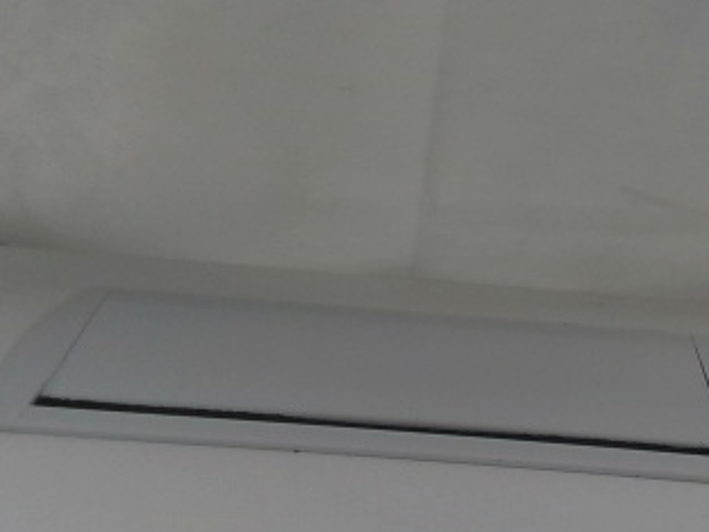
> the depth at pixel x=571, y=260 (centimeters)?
About 56.2 centimetres from the camera.
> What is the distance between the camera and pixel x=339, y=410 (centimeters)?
45.5 centimetres or so.
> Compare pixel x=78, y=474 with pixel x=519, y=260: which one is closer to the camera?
It looks like pixel x=78, y=474 is nearer.
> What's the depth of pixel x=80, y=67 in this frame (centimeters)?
53.7 centimetres.
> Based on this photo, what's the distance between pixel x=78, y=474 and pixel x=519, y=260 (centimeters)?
About 26.0 centimetres.
